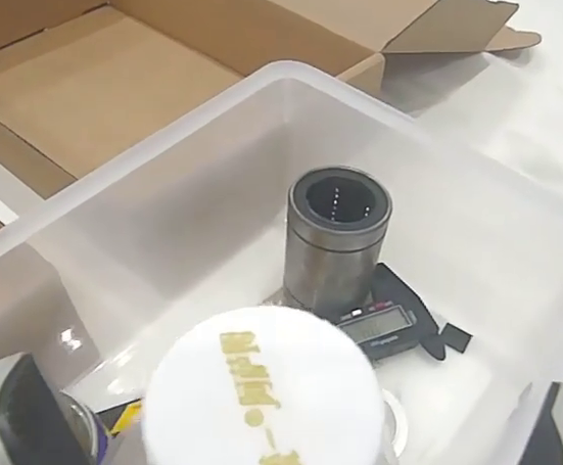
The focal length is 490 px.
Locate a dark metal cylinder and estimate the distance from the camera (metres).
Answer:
[333,241], 0.230 metres

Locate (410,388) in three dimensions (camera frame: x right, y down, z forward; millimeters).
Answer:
(70, 83, 253)

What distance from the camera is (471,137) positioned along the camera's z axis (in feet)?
1.37

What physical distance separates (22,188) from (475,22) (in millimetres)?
368

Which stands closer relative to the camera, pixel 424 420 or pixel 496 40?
pixel 424 420

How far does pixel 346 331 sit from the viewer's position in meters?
0.26

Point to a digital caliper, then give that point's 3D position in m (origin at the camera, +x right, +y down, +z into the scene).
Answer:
(392, 323), at (0.061, 0.049, 0.264)

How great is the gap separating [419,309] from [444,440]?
0.246ft

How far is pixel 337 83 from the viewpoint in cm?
27.3

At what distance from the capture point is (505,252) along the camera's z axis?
0.782ft

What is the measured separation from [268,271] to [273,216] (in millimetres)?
41

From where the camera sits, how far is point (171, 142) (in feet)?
0.78

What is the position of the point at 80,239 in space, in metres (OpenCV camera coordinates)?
(-0.085, 0.003, 0.215)

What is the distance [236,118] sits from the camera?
26.3cm

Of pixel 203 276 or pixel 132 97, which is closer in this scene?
pixel 203 276

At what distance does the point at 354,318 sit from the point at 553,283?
99mm

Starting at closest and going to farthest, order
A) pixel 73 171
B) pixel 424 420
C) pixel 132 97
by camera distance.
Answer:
pixel 424 420
pixel 73 171
pixel 132 97

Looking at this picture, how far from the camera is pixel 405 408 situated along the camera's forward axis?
244 millimetres

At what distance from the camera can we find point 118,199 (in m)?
0.22
